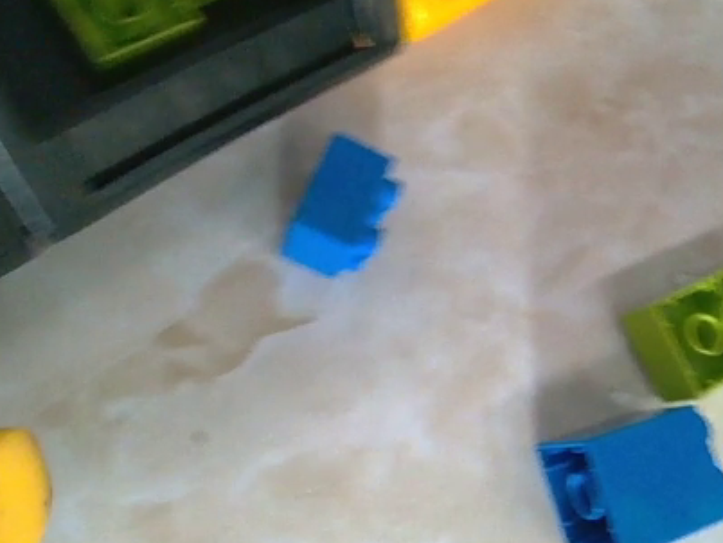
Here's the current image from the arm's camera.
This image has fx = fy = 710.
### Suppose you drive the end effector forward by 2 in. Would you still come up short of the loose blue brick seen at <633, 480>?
Yes.

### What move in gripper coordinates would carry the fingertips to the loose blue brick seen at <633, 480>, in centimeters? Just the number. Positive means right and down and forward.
[6.4, 7.8, 7.1]

